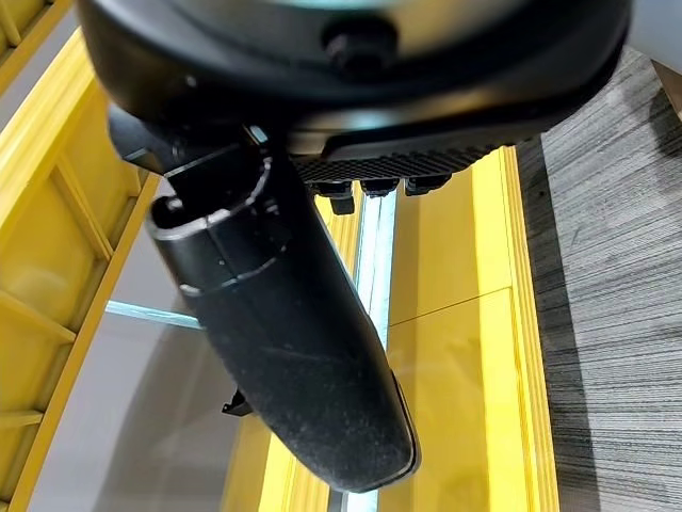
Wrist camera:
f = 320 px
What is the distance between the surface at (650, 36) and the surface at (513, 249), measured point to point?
~355 millimetres
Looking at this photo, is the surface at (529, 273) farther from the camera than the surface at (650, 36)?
yes
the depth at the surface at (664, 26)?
~336 millimetres
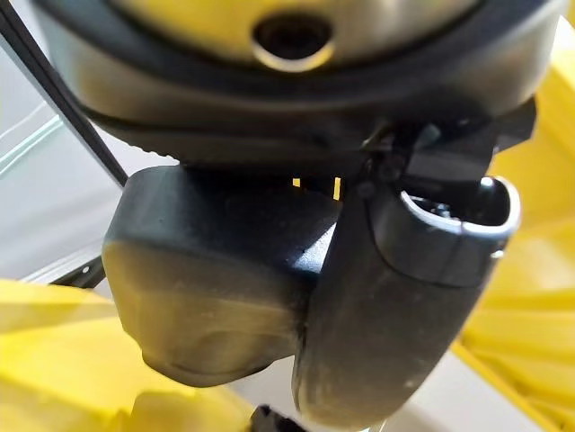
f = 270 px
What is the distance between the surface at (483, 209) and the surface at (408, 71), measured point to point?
~36 millimetres
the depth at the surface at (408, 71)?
~47 millimetres
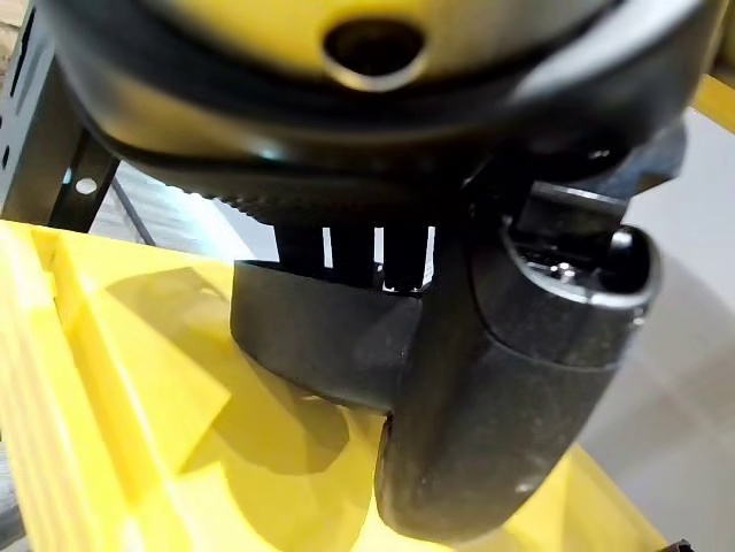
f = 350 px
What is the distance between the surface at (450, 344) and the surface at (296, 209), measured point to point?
~42 millimetres
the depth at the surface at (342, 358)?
~103 millimetres
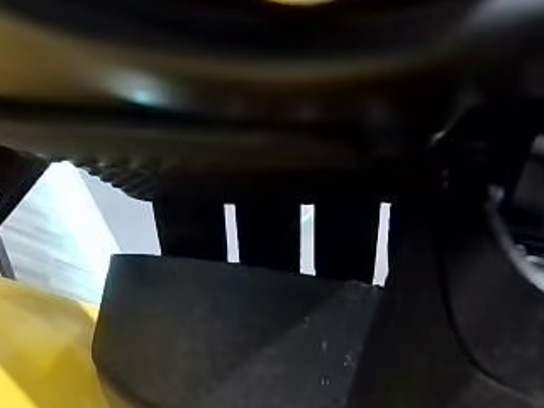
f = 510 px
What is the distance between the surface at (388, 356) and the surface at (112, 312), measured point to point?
~68 millimetres
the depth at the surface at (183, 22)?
~52 millimetres
